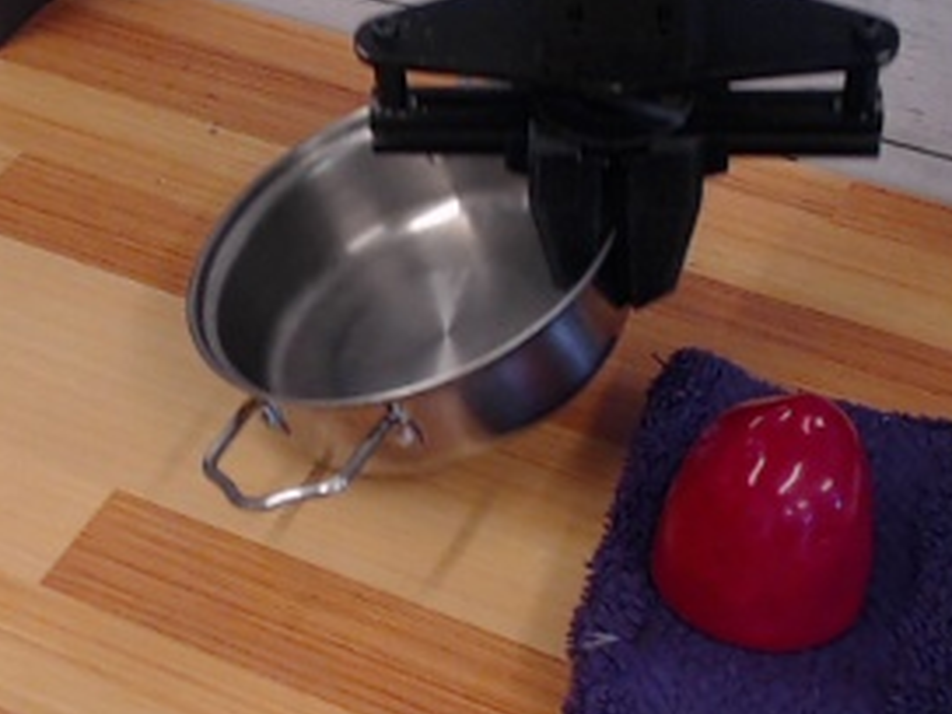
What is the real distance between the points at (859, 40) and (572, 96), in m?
0.057
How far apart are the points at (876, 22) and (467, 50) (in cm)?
7.8
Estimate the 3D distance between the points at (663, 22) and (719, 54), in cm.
1.8
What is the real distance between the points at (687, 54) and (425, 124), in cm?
5.8
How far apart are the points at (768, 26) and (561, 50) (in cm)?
4.1
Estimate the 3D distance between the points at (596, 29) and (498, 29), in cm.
2.5
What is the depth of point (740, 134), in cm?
42.1
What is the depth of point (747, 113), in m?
0.419
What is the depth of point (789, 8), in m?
0.410
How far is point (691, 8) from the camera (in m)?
0.389
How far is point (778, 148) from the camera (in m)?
0.423
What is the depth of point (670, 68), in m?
0.401
